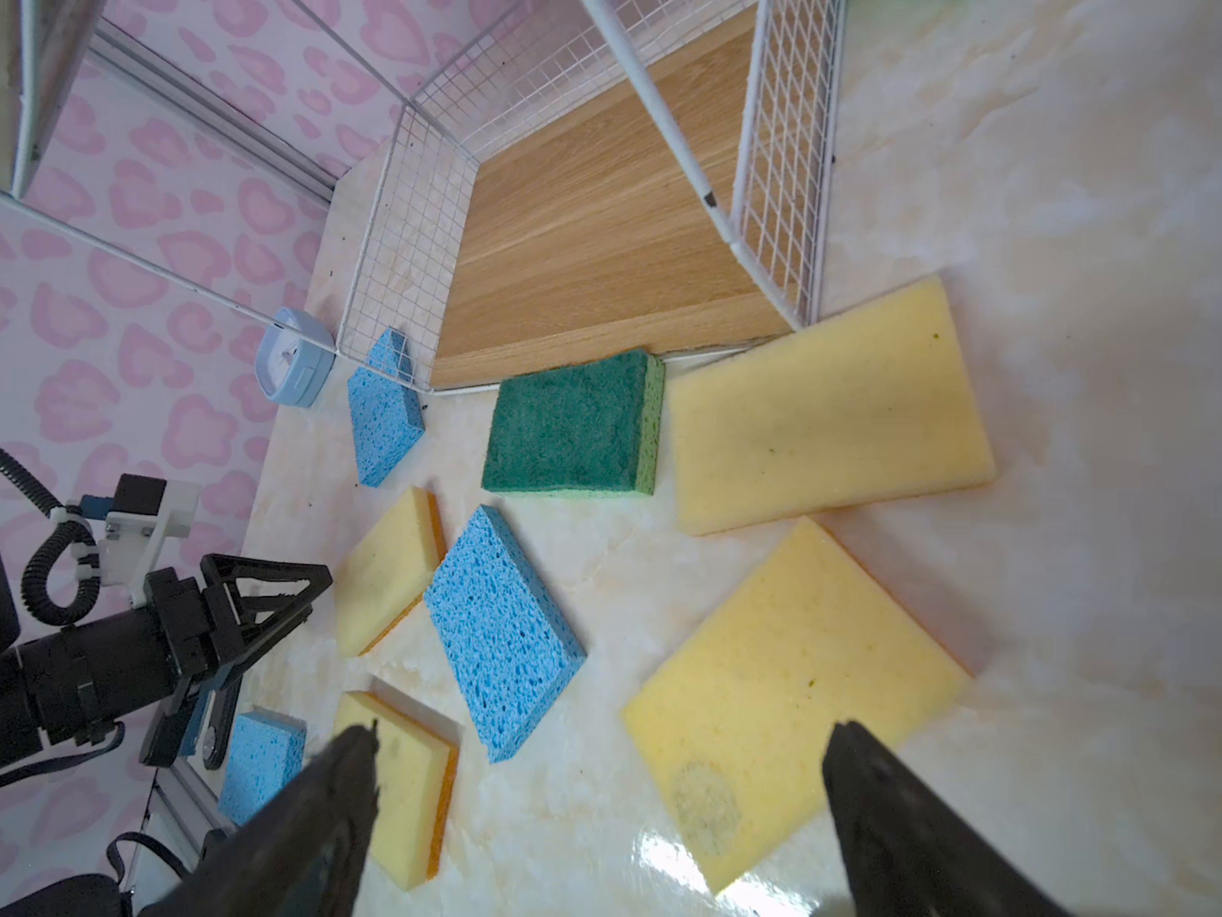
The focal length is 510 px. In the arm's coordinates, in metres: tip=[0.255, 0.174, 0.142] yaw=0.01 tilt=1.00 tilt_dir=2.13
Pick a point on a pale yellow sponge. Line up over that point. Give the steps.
Pale yellow sponge: pixel (809, 654)
Spot straight below the gripper: (809, 708)
Offset right in the image: about 0.002 m
Offset up in the image: about 0.017 m
Image right, in the arm's axes = (cos(yaw), sin(yaw)) = (cos(0.01), sin(0.01)) = (1.000, 0.010)
Image up, in the arm's axes = (-sin(yaw), cos(yaw)) = (-0.010, 1.000)
Move = offset right * image right + offset up * image up = 0.002 * (1.000, 0.010) + 0.017 * (-0.010, 1.000) = (0.002, 0.017) m
New position = tip + move = (0.255, 0.174) + (0.002, 0.017) = (0.257, 0.191) m
Length of the move = sqrt(0.002^2 + 0.017^2) = 0.017 m
Lined up already (within 0.02 m)? 0.017 < 0.02, so yes
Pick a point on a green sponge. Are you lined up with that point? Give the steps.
Green sponge: pixel (574, 422)
Spot straight below the gripper: (809, 708)
Offset right in the image: about -0.111 m
Offset up in the image: about 0.130 m
Image right, in the arm's axes = (cos(yaw), sin(yaw)) = (cos(0.01), sin(0.01)) = (1.000, 0.010)
Image up, in the arm's axes = (-sin(yaw), cos(yaw)) = (-0.010, 1.000)
Move = offset right * image right + offset up * image up = -0.111 * (1.000, 0.010) + 0.130 * (-0.010, 1.000) = (-0.112, 0.129) m
New position = tip + move = (0.255, 0.174) + (-0.112, 0.129) = (0.143, 0.303) m
Length of the move = sqrt((-0.112)^2 + 0.129^2) = 0.171 m
Lined up (within 0.02 m)? 0.171 >= 0.02, so no
